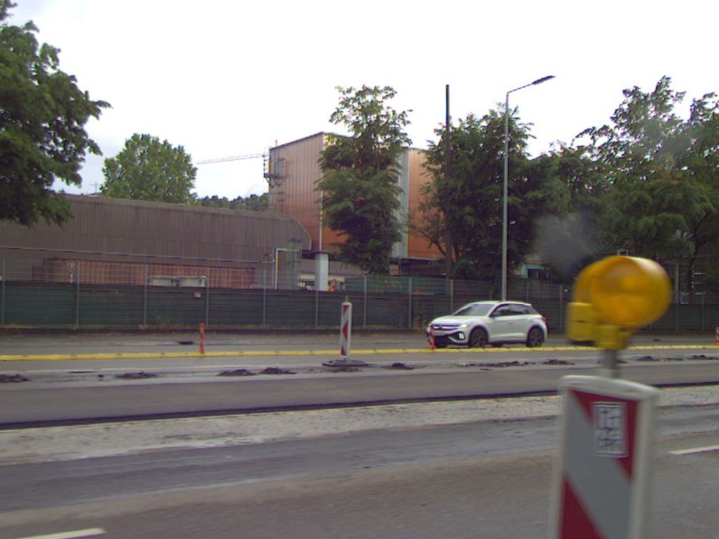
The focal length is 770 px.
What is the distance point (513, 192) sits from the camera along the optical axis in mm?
35945

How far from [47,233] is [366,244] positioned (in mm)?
21016

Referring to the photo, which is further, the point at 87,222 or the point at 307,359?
the point at 87,222

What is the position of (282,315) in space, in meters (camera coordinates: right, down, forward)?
(-3.15, 1.79, 30.92)

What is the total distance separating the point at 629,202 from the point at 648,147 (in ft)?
24.3

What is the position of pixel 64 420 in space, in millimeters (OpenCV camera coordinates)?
(-3312, 1623, 8239)

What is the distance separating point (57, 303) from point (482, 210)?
22.6 meters

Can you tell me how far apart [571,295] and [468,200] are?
8.69 meters

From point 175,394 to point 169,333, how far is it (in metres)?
14.8

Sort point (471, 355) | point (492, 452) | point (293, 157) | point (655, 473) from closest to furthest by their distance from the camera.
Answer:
point (655, 473) → point (492, 452) → point (471, 355) → point (293, 157)

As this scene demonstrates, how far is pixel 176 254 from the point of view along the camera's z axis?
162ft

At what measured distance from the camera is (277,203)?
60.4 m

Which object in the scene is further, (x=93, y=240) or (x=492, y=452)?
(x=93, y=240)

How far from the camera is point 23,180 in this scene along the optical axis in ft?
80.1

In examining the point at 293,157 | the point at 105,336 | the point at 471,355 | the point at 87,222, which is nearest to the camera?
the point at 471,355

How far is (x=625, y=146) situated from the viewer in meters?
46.6

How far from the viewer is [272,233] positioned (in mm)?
53915

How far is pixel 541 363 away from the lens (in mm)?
16360

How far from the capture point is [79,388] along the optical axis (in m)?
10.1

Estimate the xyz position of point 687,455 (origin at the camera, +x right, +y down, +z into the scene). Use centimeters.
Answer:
(320, 178, 802)

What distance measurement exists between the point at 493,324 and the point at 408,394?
44.8 ft

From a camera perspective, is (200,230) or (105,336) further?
(200,230)

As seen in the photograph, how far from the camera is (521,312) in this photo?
25.6 metres
